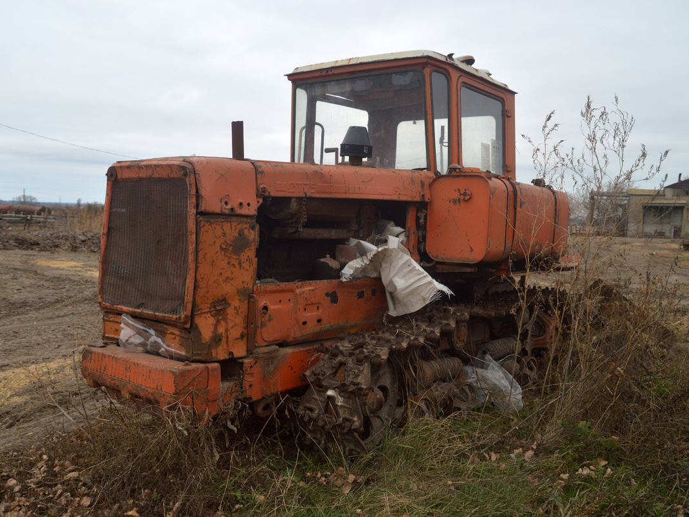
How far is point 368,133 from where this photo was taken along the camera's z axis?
4561 millimetres

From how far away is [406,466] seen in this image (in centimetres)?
341

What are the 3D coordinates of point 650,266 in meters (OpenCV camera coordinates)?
(2.54, 0.07, 4.78)

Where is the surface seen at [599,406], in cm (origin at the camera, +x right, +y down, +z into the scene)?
(180, 104, 405)

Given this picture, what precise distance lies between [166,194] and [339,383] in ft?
4.90

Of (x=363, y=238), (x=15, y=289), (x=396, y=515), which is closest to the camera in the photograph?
(x=396, y=515)

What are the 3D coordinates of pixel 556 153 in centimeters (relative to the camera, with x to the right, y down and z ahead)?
(160, -79, 433)

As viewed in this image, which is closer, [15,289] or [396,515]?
[396,515]

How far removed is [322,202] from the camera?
12.8ft

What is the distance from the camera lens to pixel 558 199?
5428 millimetres

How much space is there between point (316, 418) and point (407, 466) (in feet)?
2.10

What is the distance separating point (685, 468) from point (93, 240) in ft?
55.9

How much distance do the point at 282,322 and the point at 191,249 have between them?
756mm

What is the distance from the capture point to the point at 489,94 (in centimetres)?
520

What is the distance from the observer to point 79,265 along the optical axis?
43.3ft

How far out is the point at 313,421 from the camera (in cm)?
332

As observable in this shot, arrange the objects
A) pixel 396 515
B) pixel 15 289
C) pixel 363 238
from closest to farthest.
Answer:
pixel 396 515, pixel 363 238, pixel 15 289

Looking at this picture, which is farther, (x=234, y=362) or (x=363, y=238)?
(x=363, y=238)

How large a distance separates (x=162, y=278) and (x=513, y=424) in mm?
2601

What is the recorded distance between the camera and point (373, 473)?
3359mm

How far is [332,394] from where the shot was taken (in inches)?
128

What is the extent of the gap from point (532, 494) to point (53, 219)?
2598 cm
